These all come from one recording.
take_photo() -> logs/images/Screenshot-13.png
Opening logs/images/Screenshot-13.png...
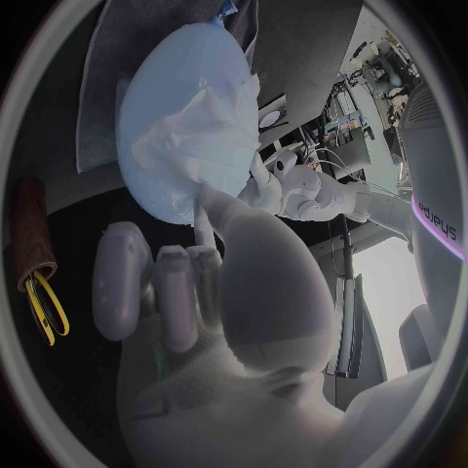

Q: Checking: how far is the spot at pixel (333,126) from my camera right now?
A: 873 millimetres
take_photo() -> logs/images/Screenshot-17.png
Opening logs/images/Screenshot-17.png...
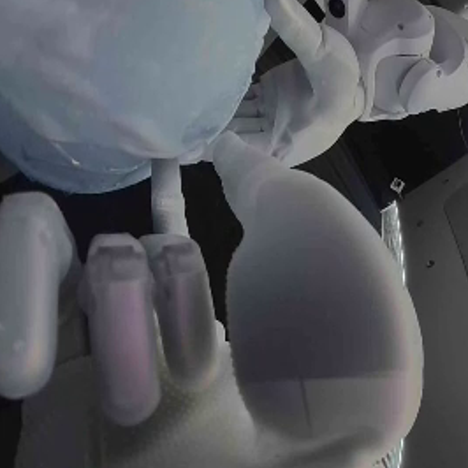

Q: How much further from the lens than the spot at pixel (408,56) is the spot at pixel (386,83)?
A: 31 millimetres
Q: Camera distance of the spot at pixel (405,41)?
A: 150 millimetres
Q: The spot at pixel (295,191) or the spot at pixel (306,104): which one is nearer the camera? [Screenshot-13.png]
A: the spot at pixel (295,191)
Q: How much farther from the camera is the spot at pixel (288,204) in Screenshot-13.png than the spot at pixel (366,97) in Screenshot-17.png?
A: 84 millimetres
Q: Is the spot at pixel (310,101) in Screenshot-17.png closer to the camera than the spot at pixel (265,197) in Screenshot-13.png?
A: yep
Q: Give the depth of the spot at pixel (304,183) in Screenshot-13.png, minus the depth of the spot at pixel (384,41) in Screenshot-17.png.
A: 84 millimetres
